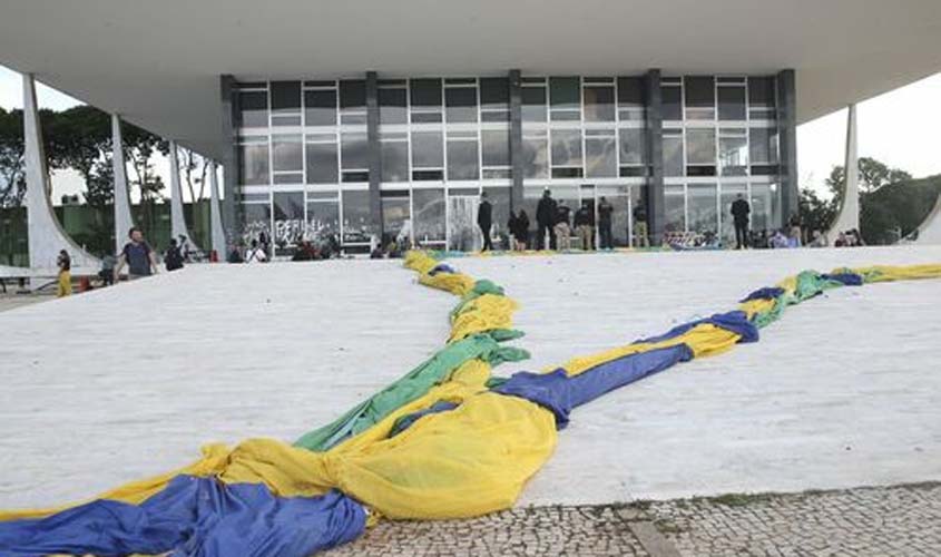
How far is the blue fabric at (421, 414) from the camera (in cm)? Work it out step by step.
Edges: (387, 435), (460, 403)
Physical size ≈ 43.6 cm
Size in pixels = √((460 − 387)² + (435 − 403)²) = 80 px
Focal length ≈ 830 px
Depth = focal length × physical size / size in pixels = 830 × 43.6 / 80 = 452.4 cm
